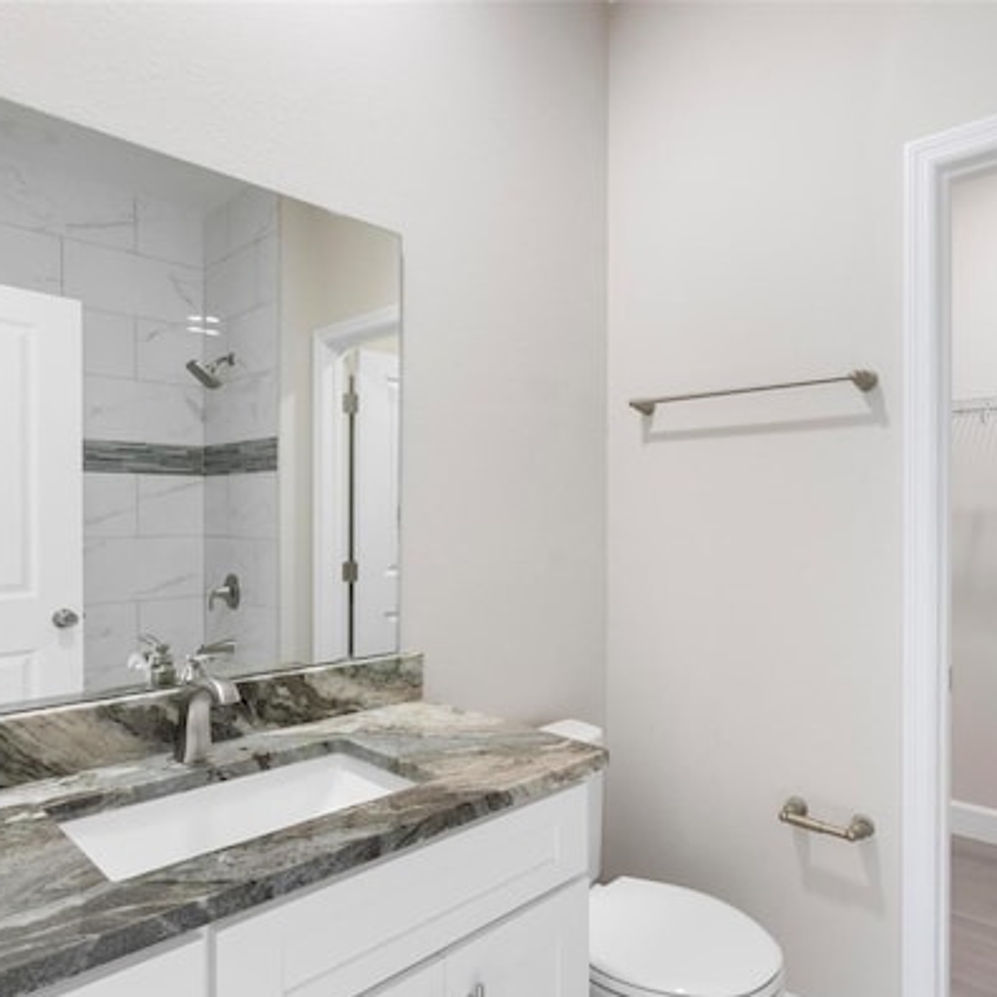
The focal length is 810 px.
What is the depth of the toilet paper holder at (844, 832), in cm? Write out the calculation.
Edge pixels: (779, 808), (874, 834)
Physical size: about 21.4 cm
Apparent size = sqrt((874 - 779)^2 + (834 - 808)^2) = 98 px
Depth = focal length * physical size / apparent size = 810 * 21.4 / 98 = 176.9 cm
